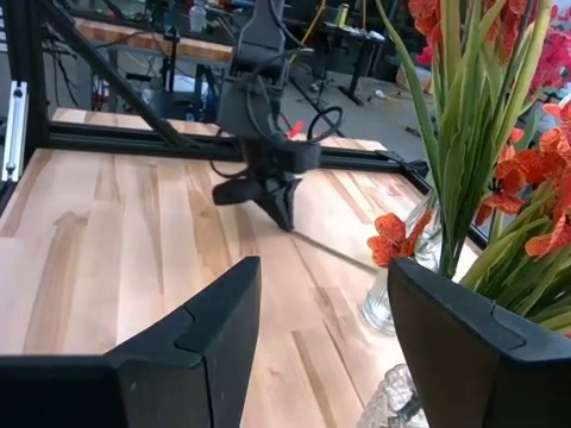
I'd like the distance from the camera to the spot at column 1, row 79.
Approx. 113.6 in
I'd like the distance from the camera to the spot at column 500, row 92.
Approx. 6.4 in
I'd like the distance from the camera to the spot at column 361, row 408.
Approx. 14.5 in
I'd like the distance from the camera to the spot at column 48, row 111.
Approx. 24.6 in
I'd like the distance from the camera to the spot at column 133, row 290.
Approx. 17.0 in
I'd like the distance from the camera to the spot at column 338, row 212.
Approx. 26.7 in
